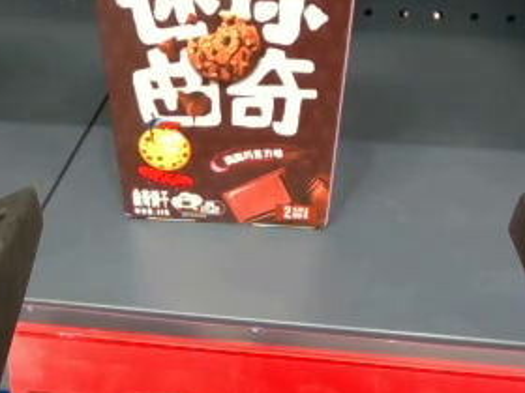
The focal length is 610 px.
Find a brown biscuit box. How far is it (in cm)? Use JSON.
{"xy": [225, 53], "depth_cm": 23.7}
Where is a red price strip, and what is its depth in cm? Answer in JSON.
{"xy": [259, 390], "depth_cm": 23.7}
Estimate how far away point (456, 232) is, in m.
0.276
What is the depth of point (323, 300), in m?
0.244
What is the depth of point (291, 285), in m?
0.251
